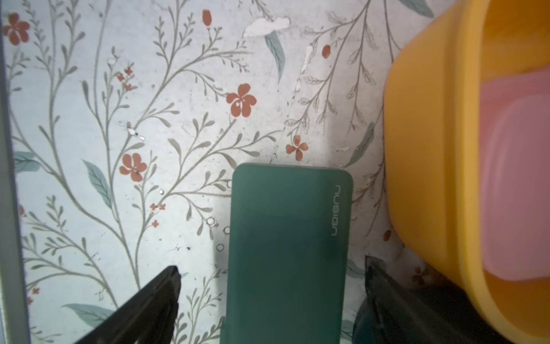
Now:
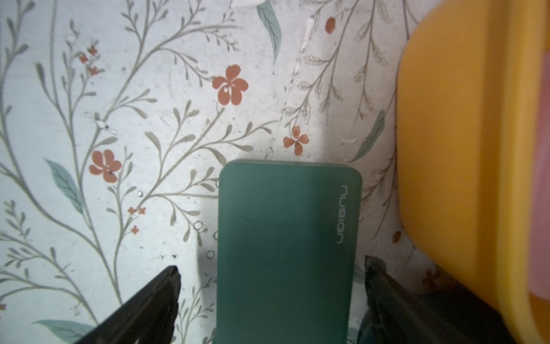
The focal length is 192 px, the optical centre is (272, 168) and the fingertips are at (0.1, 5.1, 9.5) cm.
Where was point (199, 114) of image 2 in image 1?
[214, 124]
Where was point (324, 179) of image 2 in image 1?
[320, 179]
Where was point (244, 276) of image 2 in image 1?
[252, 263]
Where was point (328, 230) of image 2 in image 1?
[324, 224]
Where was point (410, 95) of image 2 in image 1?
[394, 110]
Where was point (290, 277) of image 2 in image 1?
[292, 266]
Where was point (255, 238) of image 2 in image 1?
[261, 230]
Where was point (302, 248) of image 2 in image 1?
[302, 239]
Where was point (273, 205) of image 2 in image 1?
[277, 201]
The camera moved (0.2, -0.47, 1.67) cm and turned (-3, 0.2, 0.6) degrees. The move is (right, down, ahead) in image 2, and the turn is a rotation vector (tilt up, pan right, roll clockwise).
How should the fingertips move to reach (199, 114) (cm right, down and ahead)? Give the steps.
In image 1: (214, 124)
Lens distortion: small
With the camera's turn undone = (214, 124) rotated by (3, -0.2, -0.6) degrees = (212, 114)
Shift in x = 212 - 199 = 13 px
Pixels from centre = 212 - 272 = -60 px
Depth = (focal length * move right - pixels from centre * move ahead) / shift = (192 * 0.2 - (-60) * 1.67) / 13 = (38.4 - (-100.2)) / 13 = 138.6 / 13 = 10.7 cm
Right of the camera: about -4.0 cm
Down from the camera: about -2.8 cm
Offset = (right, down, depth) - fingertips = (-4.0, -2.8, 10.7) - (0.1, 5.1, 9.5) = (-4.1, -7.9, 1.2) cm
Between the fingers? no
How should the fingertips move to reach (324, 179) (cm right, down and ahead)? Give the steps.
In image 1: (320, 179)
Lens distortion: small, but non-square pixels can throw off triangulation
Depth by eye: about 9.1 cm
Right of the camera = (x - centre x) * depth / focal length = (324 - 272) * 9.1 / 192 = 2.5 cm
Down from the camera = (y - centre y) * depth / focal length = (179 - 168) * 9.1 / 192 = 0.5 cm
Offset = (right, down, depth) - fingertips = (2.5, 0.5, 9.1) - (0.1, 5.1, 9.5) = (2.4, -4.6, -0.4) cm
Between the fingers? no
